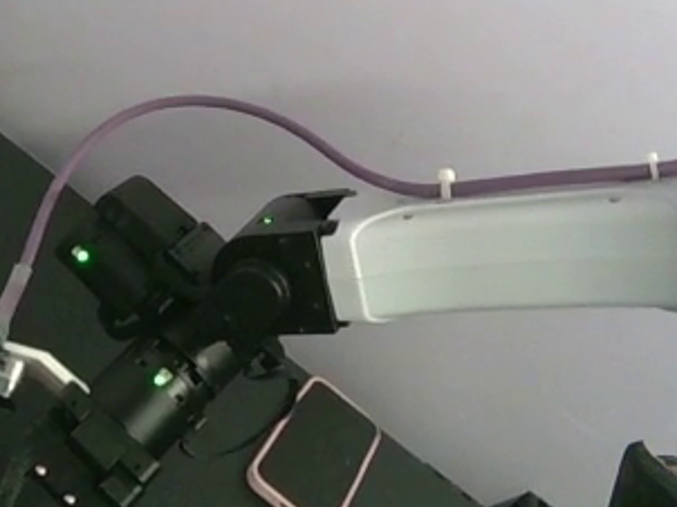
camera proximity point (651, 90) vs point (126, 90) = point (651, 90)
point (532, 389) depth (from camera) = 82.1 cm
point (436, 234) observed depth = 43.5 cm
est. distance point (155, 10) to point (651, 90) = 40.7 cm
